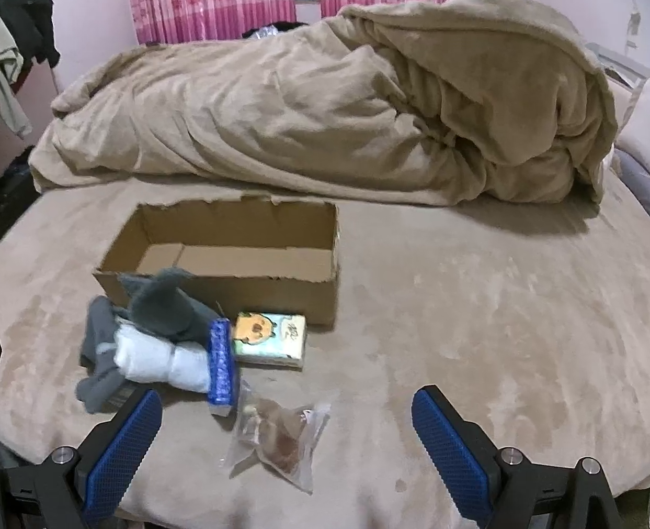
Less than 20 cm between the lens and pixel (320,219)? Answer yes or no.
No.
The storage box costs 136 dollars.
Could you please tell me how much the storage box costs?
136 dollars
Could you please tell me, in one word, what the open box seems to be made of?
Cardboard
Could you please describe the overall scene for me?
Two black gripper jaws with blue textured pads reach in from the bottom over a bed with a beige cover. On the bed are an empty open box, some grey and white rolled fabric items, a slim blue packet, a small packet with a cartoon animal face, and a clear bag with something brown inside. Behind them lies a bunched-up blanket, with pink curtains in the background.
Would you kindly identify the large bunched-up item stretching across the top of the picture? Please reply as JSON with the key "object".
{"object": "beige blanket"}
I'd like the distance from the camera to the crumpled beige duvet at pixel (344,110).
About 41.1 cm from the camera.
